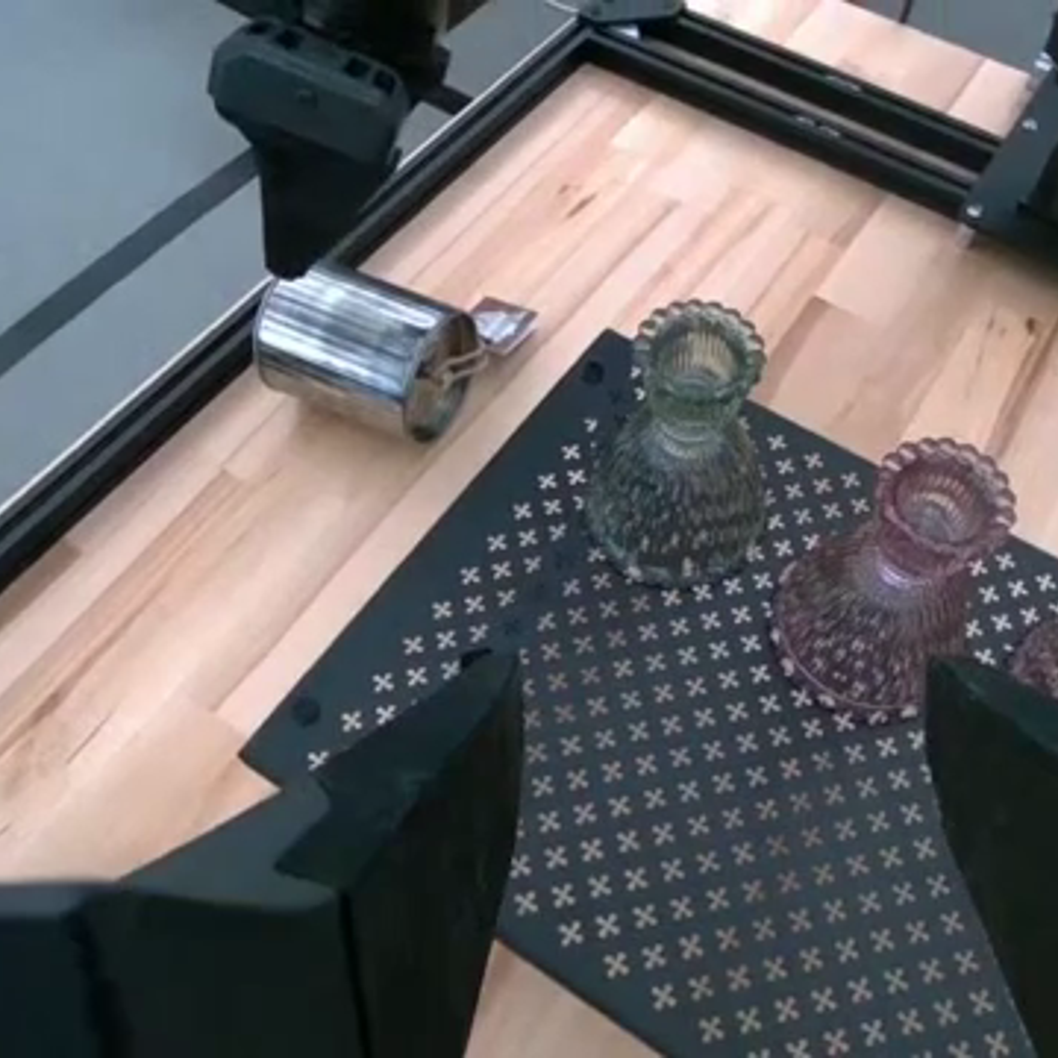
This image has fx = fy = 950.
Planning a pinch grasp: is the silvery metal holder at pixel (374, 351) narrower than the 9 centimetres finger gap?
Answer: yes
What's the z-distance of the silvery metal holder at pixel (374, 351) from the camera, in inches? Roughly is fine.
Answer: Around 19 inches.
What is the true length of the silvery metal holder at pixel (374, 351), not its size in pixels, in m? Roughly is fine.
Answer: Somewhere around 0.11 metres.
